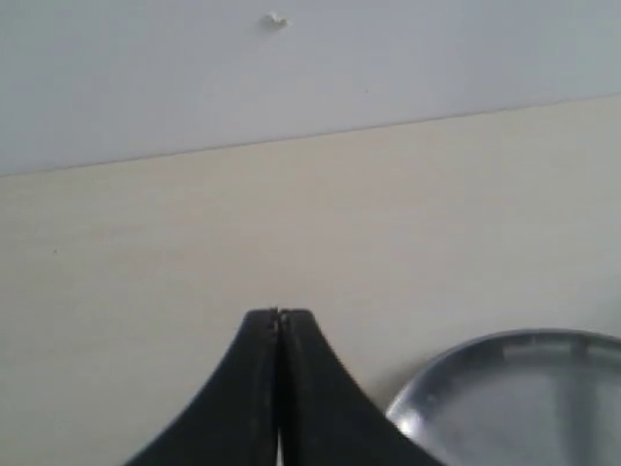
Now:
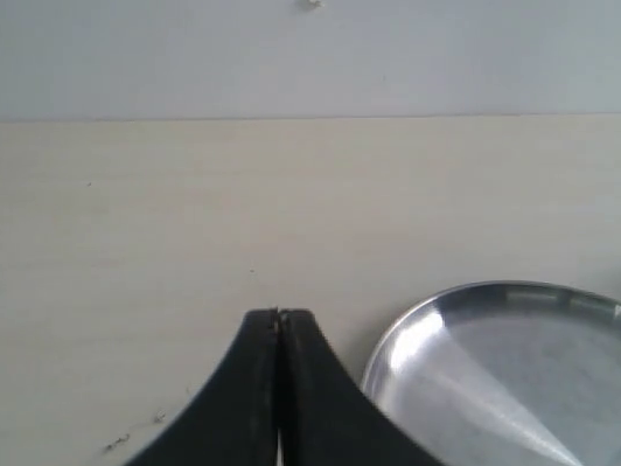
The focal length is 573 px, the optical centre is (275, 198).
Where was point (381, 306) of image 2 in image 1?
[380, 374]
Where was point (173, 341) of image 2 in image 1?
hidden
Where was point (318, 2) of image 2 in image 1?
[284, 21]
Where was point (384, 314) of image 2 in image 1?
[386, 386]
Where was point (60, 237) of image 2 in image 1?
[26, 323]
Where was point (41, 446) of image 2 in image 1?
out of view
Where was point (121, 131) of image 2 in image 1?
[88, 178]
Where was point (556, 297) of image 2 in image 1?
[570, 346]
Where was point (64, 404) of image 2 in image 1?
out of view
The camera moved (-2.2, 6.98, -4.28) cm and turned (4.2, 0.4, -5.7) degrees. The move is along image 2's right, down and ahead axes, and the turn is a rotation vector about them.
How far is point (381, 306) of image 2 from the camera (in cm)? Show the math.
Same point in image 1: (380, 374)
Lens distortion: small
With the camera's turn undone = (380, 374) rotated by (-4.2, -0.4, 5.7) degrees = (358, 431)
Disparity in y = 431 - 306 = 125 px
Pixels from centre = 431 - 198 = 233 px
Depth = (focal length * move down - pixels from centre * move ahead) / disparity = (573 * 6.98 - 233 * (-4.28)) / 125 = (3999.54 - (-997.24)) / 125 = 4996.78 / 125 = 40.0 cm
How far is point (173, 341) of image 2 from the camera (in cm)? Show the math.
Same point in image 1: hidden, so can't triangulate
Depth by eye: about 36.8 cm
